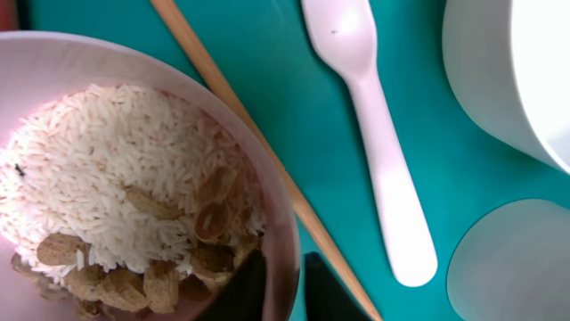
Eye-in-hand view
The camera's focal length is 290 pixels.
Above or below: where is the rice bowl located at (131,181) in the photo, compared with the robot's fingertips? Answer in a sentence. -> The rice bowl located at (131,181) appears above the robot's fingertips in the photo.
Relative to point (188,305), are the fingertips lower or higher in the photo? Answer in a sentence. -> The fingertips are higher in the photo.
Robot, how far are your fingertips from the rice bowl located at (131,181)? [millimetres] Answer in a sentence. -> From the fingertips, the distance to the rice bowl located at (131,181) comes to 59 mm.
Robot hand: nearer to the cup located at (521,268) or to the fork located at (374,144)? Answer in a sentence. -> The hand is nearer to either the cup located at (521,268) or the fork located at (374,144), and that one is the fork.
